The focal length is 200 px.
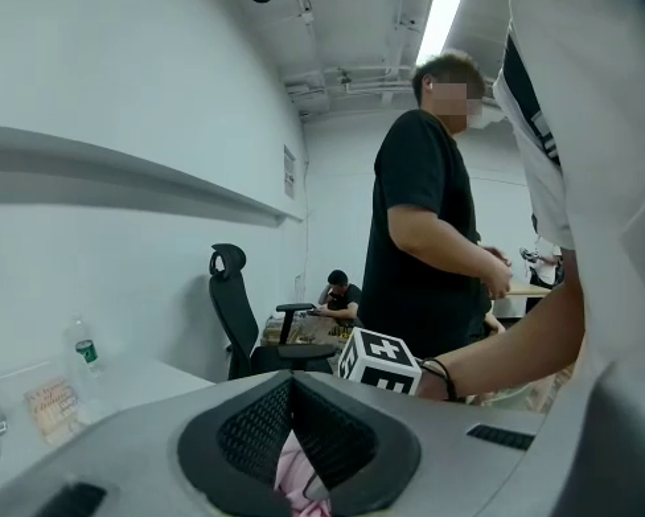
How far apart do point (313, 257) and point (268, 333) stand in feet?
3.860

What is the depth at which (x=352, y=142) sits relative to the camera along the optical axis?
2.400 m

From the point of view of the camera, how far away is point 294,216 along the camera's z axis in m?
2.134

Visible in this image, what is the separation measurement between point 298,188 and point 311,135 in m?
0.847

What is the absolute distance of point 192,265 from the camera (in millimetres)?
922

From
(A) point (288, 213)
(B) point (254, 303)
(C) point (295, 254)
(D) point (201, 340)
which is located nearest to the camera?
(D) point (201, 340)

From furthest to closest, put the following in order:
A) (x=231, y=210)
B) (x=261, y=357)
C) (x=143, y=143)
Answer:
(x=231, y=210) > (x=261, y=357) > (x=143, y=143)

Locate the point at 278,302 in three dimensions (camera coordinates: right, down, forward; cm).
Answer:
(-47.1, 47.0, 206.8)

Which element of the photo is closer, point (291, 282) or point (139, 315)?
point (139, 315)

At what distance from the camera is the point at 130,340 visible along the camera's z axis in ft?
1.760

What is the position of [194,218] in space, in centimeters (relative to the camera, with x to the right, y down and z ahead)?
(-68.1, -22.8, 93.9)

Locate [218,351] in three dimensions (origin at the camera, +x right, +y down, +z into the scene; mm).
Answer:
(-674, 615, 1118)

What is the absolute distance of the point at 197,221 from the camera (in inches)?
37.77

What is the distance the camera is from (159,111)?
0.516m

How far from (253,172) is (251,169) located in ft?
0.076

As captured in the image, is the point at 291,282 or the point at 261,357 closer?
the point at 261,357

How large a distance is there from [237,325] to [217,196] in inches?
31.58

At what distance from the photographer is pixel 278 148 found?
5.478 feet

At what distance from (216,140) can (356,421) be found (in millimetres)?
1197

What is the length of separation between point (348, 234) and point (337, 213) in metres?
0.295

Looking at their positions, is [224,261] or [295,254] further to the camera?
[295,254]

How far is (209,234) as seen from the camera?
3.475 feet

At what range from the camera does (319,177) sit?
2.491m
